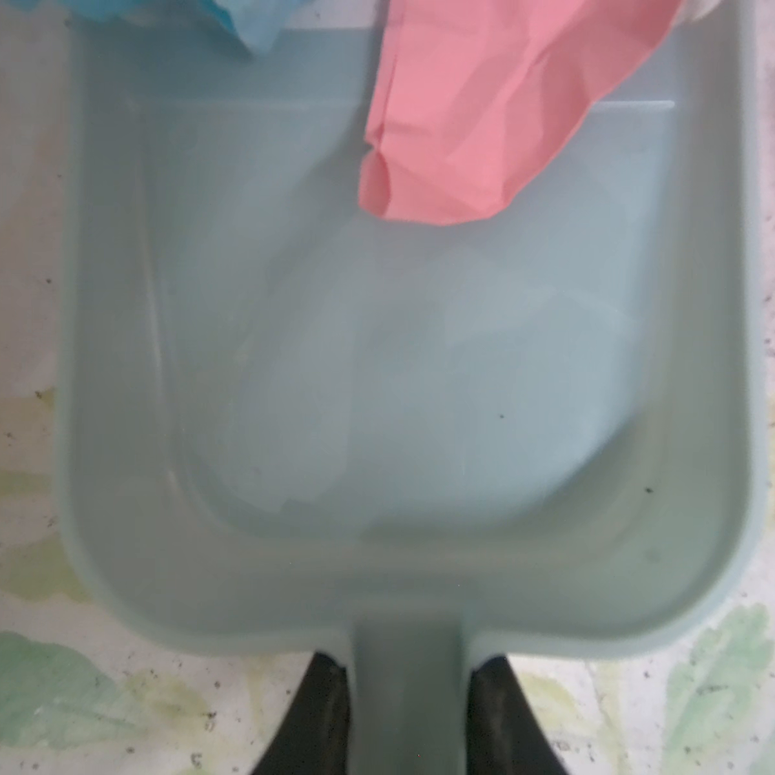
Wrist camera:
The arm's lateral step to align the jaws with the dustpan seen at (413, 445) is 2 mm to the right.
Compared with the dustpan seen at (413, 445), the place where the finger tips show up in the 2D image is lower.
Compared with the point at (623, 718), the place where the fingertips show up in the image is higher.
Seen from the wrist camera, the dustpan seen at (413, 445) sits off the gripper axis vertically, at 30 mm up.
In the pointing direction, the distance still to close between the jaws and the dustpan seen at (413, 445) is 20 mm.
